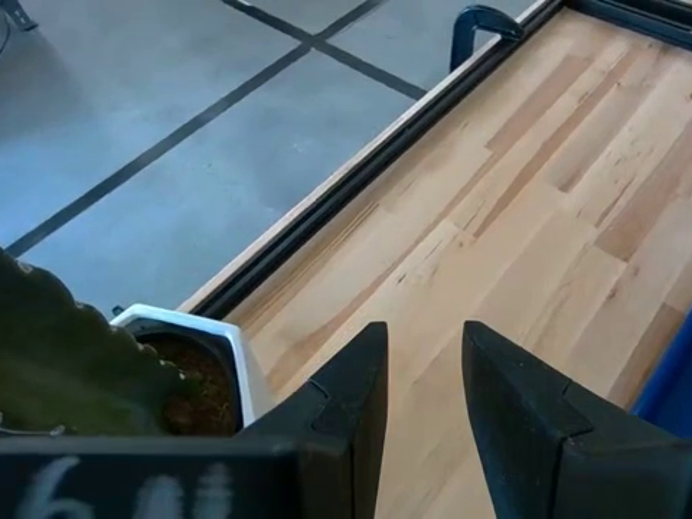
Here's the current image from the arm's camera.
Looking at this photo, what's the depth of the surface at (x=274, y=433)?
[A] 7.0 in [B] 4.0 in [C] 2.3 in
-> C
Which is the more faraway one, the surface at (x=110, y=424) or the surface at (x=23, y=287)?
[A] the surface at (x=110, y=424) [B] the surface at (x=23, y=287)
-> A
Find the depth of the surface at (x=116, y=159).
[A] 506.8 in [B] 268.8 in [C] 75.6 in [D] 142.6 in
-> C
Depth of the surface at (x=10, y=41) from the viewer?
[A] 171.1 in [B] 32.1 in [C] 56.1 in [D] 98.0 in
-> D
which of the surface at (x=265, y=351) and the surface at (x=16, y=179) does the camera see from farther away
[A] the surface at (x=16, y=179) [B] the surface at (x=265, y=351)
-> A
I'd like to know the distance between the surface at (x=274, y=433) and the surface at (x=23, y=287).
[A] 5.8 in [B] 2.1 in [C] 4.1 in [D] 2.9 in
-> A
